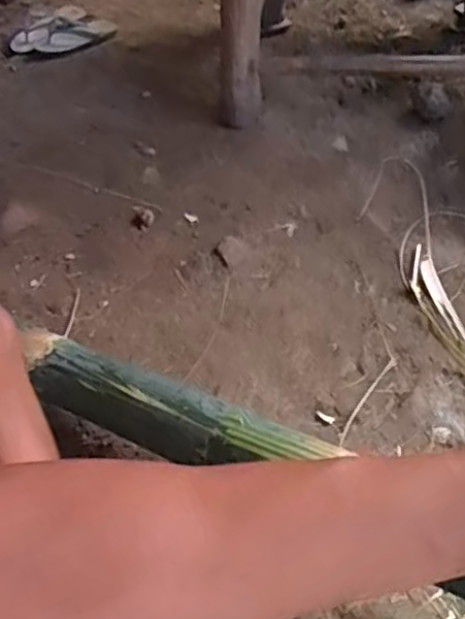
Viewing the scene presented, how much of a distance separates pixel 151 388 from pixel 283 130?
81.2 centimetres

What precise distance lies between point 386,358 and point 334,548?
2.373 feet

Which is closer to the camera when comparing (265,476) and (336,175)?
(265,476)

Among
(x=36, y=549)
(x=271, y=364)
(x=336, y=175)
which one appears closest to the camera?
(x=36, y=549)

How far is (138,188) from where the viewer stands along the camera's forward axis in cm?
132.4

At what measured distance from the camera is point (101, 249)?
1159mm

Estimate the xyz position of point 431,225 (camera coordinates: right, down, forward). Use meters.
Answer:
(0.330, -0.141, 1.158)

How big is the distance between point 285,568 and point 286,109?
4.614 ft

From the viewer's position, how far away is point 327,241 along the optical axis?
1.134 meters

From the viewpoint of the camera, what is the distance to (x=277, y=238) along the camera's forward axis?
1.158 m

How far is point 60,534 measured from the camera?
0.254m

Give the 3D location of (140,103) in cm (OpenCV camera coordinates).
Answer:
(-21.4, -47.8, 157.9)

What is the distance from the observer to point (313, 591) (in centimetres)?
26.7

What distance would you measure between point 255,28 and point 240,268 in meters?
0.621

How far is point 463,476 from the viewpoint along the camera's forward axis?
0.856ft

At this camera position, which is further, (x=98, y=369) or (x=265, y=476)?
(x=98, y=369)

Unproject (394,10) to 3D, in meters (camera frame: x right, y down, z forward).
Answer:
(0.461, -0.854, 1.973)

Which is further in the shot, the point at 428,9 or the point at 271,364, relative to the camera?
the point at 428,9

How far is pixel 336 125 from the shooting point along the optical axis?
4.837ft

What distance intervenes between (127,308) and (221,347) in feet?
0.567

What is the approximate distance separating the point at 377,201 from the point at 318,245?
151mm

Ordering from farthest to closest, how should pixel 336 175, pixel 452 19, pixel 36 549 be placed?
pixel 452 19 > pixel 336 175 > pixel 36 549

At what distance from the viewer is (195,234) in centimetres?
115.4
